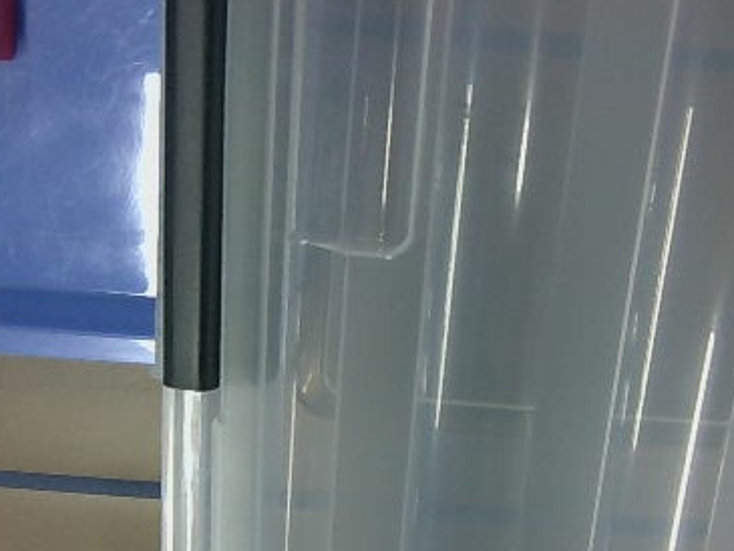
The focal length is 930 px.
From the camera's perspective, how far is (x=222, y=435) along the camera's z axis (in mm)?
287

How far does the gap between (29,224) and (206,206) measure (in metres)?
0.21

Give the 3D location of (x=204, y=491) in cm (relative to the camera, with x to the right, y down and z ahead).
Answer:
(-5.1, 6.8, 29.0)

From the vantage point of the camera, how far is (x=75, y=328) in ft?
1.42

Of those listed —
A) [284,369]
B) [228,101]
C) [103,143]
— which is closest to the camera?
[228,101]

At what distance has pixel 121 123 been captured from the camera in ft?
1.41

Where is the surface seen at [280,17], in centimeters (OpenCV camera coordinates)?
(-2.3, -6.9, 25.9)

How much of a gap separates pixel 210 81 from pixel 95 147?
0.20 m

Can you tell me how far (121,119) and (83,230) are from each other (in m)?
0.06

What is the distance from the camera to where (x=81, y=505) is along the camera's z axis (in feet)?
1.57

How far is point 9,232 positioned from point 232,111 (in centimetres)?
22.6

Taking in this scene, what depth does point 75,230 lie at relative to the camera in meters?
0.44

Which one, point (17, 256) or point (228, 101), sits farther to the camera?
point (17, 256)

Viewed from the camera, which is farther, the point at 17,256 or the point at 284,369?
the point at 17,256

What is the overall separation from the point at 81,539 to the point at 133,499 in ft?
0.12

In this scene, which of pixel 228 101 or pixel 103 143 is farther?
pixel 103 143

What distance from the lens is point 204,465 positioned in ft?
0.94

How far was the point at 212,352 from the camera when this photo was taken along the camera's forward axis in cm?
27.4

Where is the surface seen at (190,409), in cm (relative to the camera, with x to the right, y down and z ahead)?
(-5.3, 4.0, 27.9)

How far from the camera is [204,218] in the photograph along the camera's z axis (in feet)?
0.86

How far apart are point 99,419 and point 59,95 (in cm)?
15.6

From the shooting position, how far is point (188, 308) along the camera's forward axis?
269mm

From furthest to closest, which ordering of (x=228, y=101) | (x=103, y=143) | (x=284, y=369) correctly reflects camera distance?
(x=103, y=143) > (x=284, y=369) > (x=228, y=101)
